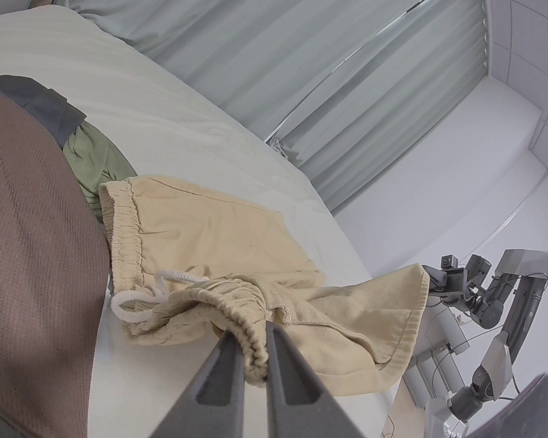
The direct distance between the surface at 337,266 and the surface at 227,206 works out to 53.5 centimeters.
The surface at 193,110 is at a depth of 67.9 centimeters.
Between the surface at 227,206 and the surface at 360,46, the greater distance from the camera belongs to the surface at 360,46.
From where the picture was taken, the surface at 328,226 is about 111.2 centimeters away.
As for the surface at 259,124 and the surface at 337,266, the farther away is the surface at 259,124.
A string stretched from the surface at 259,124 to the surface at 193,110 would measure 69.4 centimeters.
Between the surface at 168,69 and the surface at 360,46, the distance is 116.5 centimeters.
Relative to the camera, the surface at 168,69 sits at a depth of 82.5 centimeters.
